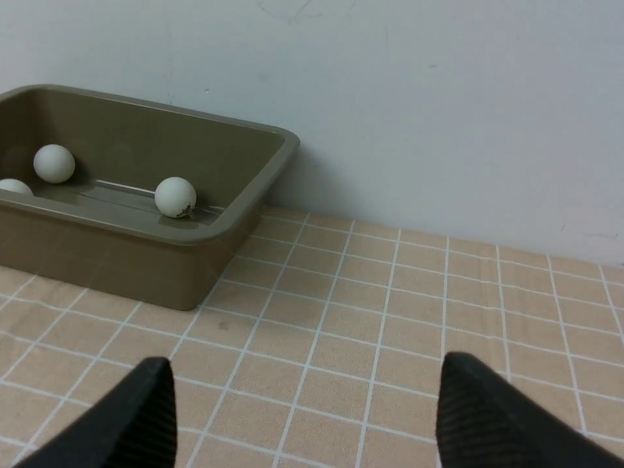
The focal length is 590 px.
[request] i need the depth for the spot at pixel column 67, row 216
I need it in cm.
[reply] 39.8 cm
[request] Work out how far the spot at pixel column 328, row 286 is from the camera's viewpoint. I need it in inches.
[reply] 20.2 in
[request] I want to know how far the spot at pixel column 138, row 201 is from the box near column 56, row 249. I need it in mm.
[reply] 160 mm
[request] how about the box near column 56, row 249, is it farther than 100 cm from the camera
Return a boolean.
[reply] false
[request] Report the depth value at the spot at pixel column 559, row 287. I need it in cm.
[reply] 54.6 cm
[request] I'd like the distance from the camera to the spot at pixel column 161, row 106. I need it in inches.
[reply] 23.2 in
